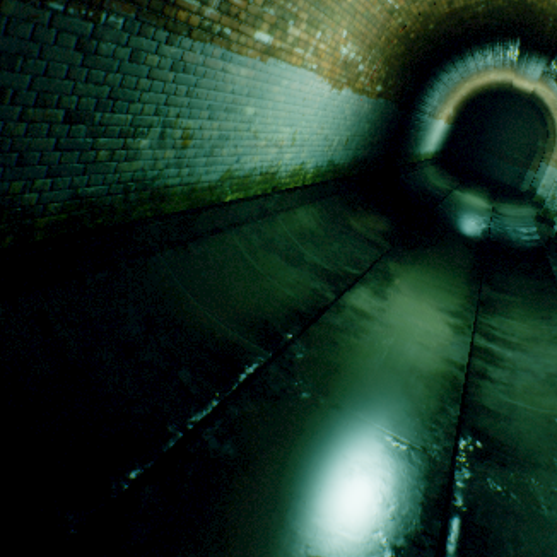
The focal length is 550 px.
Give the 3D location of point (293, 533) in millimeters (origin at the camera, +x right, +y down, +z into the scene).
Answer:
(119, 1399, 3391)

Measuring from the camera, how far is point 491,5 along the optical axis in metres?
8.76

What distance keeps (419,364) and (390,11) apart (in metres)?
4.94

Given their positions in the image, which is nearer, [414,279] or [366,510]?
[366,510]

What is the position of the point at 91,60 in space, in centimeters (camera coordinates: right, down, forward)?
(-113, -135, 344)

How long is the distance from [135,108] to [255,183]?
2714 millimetres

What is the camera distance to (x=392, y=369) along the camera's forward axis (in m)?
5.49

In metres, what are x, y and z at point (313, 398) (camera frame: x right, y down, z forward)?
(0.32, 0.94, 4.64)

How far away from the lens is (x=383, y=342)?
19.6 feet

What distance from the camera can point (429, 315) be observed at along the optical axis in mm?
7178

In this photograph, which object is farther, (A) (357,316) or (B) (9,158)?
(A) (357,316)

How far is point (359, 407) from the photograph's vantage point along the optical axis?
4723 millimetres

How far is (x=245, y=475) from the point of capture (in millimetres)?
3681

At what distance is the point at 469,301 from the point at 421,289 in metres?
0.89

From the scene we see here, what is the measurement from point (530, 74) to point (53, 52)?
51.8 feet

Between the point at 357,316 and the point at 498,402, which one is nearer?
the point at 498,402

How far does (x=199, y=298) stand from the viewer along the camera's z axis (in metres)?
5.02

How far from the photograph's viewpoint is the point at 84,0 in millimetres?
3140

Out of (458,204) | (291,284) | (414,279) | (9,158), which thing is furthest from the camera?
(458,204)

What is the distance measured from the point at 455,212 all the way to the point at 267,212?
397 inches

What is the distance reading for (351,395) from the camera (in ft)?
15.9

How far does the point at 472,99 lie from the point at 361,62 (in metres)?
18.4

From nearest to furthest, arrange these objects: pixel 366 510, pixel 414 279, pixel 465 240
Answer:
1. pixel 366 510
2. pixel 414 279
3. pixel 465 240
